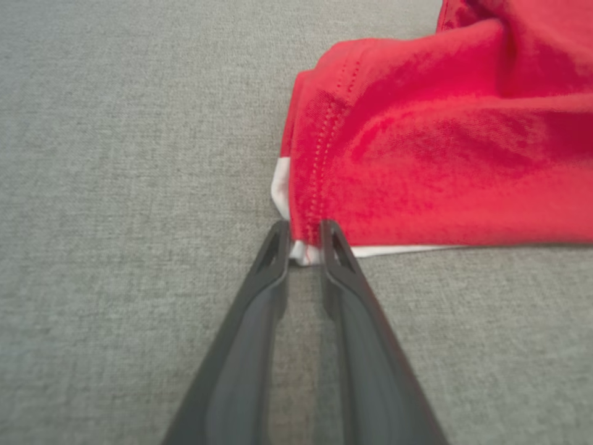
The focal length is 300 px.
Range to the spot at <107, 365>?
3.0 inches.
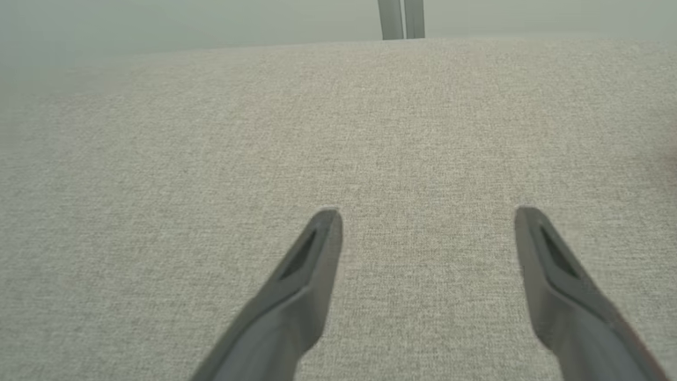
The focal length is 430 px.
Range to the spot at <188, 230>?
10.1 inches.
